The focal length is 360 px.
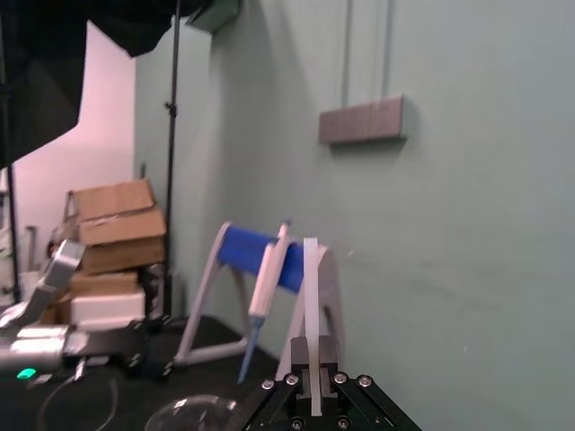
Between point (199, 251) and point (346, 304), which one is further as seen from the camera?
point (199, 251)

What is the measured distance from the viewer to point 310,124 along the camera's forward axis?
104.9 cm

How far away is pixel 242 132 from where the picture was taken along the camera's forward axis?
53.01 inches

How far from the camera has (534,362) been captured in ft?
1.981

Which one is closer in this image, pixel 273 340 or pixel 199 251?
pixel 273 340

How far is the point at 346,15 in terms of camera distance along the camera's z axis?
36.89 inches

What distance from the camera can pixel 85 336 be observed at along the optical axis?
455mm

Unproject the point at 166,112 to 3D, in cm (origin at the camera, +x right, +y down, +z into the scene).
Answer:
(-70.2, -61.3, 198.7)

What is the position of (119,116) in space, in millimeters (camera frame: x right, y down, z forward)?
(-1173, -720, 2409)

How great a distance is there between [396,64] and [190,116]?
1.176 metres

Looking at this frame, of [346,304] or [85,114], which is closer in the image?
[346,304]

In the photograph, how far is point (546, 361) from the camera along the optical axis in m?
0.590

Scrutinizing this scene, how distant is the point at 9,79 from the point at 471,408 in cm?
149.5

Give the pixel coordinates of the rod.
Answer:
(310, 297)

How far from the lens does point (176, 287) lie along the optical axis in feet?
5.860

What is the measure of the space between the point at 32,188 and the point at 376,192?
2281mm

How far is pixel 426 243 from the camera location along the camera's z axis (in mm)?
761

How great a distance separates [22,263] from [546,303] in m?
2.712
